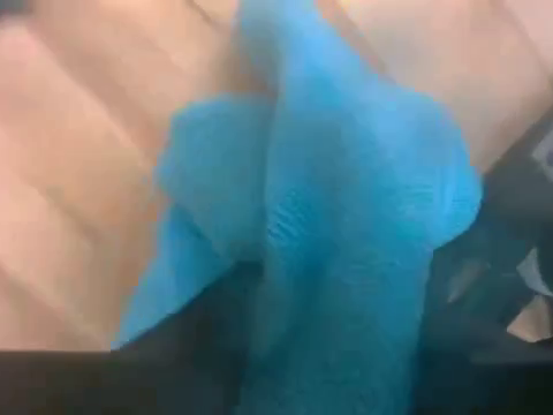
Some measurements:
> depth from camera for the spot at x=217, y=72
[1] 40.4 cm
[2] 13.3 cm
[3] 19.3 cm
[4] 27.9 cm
[3]
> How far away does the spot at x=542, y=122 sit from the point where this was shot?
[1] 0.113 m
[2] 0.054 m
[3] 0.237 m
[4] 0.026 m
[3]
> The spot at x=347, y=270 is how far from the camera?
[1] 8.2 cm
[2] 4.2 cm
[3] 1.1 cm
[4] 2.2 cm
[1]
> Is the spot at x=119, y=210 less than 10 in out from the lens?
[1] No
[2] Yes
[2]
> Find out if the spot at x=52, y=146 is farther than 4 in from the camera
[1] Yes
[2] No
[1]
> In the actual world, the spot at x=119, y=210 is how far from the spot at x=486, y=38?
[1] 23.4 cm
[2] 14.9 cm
[1]
